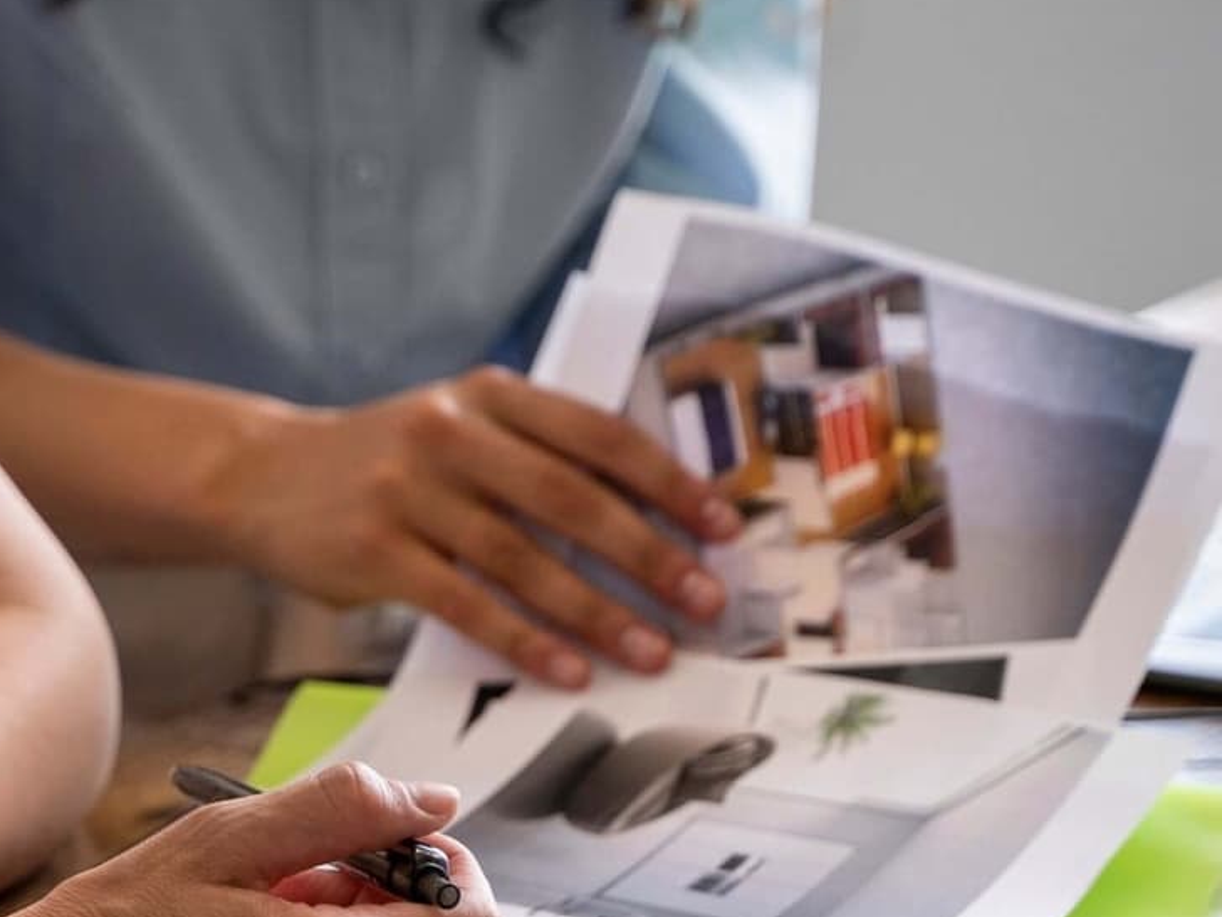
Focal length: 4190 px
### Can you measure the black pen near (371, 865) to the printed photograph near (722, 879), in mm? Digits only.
162

